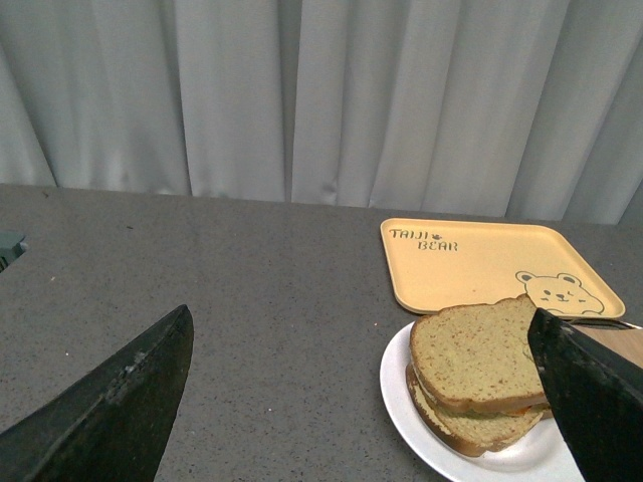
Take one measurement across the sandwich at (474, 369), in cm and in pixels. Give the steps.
Real span ≈ 13.3 cm
Opposite edges: (464, 307), (488, 449)
Span in the image = √((488 − 464)² + (449 − 307)²) = 144 px
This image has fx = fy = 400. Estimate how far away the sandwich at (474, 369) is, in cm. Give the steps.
Depth = focal length × real span / span in the image = 400 × 13.3 / 144 = 36.9 cm
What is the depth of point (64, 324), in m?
0.466
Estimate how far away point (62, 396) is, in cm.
6.7
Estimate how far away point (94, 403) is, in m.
0.065
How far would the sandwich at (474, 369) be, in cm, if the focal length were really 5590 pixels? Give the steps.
Depth = focal length × real span / span in the image = 5590 × 13.3 / 144 = 516.3 cm
